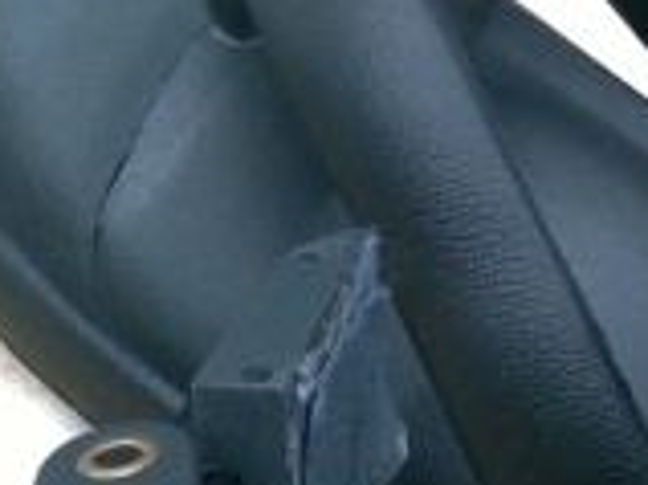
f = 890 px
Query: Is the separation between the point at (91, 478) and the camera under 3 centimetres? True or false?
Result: false
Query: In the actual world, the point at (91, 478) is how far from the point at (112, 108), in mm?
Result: Best guess: 110 millimetres.
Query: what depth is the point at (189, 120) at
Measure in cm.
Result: That's 17.1 centimetres.
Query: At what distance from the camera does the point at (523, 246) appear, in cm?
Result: Its depth is about 11.3 centimetres.
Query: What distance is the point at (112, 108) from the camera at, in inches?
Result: About 6.7 inches.
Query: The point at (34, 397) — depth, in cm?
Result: About 16.0 centimetres.
